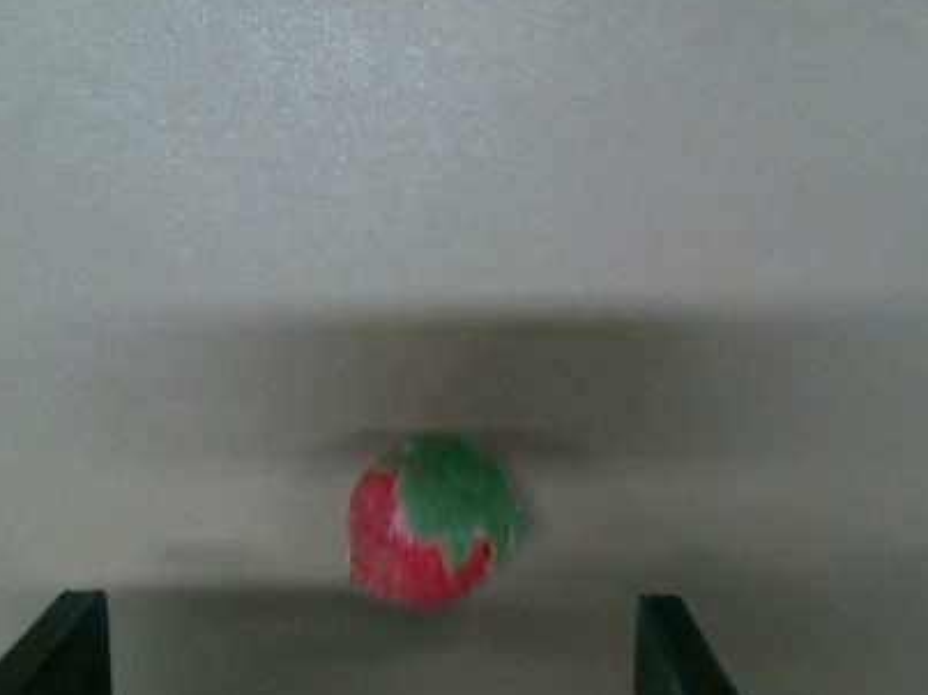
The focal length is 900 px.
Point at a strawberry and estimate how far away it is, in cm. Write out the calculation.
Pixel: (436, 518)
Opposite edges: (351, 581), (496, 468)
Span in pixels = √((496 − 351)² + (581 − 468)²) = 184 px
Real span ≈ 3.4 cm
Distance from the camera = focal length × real span ÷ span in pixels = 900 × 3.4 ÷ 184 = 16.6 cm
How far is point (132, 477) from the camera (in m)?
0.184
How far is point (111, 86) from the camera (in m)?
0.179
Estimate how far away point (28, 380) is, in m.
0.183
